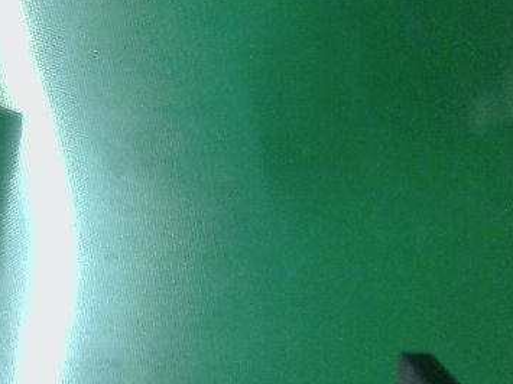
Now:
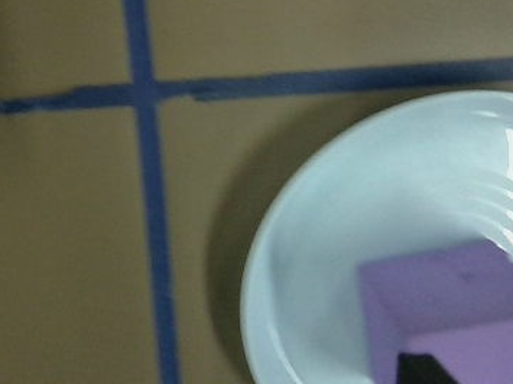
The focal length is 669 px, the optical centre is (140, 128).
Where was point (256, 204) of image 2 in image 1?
out of view
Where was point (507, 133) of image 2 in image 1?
out of view
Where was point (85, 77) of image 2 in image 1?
out of view
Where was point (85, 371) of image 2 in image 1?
out of view
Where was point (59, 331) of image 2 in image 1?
out of view
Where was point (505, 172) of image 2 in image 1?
out of view
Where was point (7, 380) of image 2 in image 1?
out of view
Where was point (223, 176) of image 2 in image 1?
out of view
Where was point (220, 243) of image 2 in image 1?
out of view
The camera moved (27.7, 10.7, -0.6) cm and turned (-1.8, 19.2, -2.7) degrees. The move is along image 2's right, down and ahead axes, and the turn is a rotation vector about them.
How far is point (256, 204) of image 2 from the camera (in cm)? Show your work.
In image 1: out of view, so can't triangulate
Depth ≈ 29.4 cm
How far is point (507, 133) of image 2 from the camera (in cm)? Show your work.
In image 1: out of view, so can't triangulate
Depth ≈ 28.2 cm
